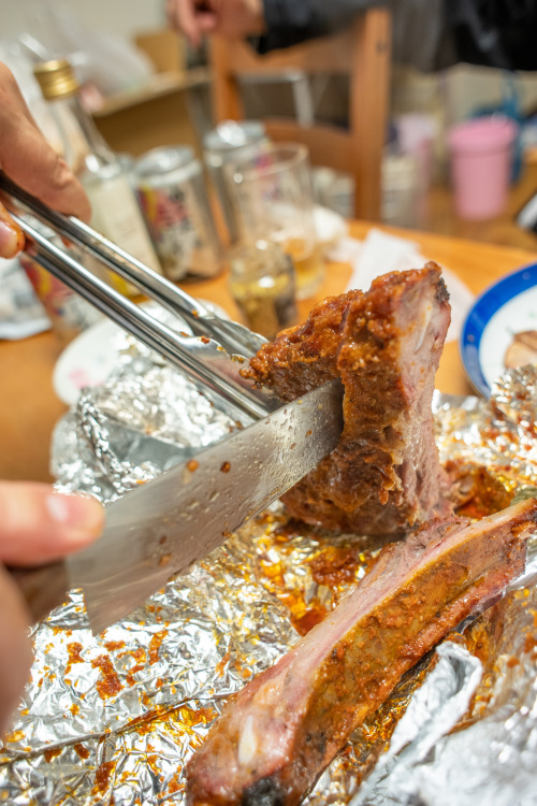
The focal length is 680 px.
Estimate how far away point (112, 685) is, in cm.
35.2
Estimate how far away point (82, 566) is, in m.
0.298
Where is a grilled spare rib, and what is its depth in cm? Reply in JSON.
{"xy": [373, 403], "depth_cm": 33.4}
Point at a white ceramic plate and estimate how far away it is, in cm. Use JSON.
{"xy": [93, 356], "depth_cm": 53.9}
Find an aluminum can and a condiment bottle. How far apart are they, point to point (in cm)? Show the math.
Aluminum can: pixel (177, 212), depth ≈ 59.6 cm
Condiment bottle: pixel (96, 169), depth ≈ 57.7 cm
Offset across the image ≈ 7.3 cm
Depth offset = 59.6 − 57.7 = 1.9 cm
Straight-line distance = √(offset across the image² + depth offset²) = √(7.3² + 1.9²) = 7.5 cm
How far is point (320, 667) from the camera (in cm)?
32.7
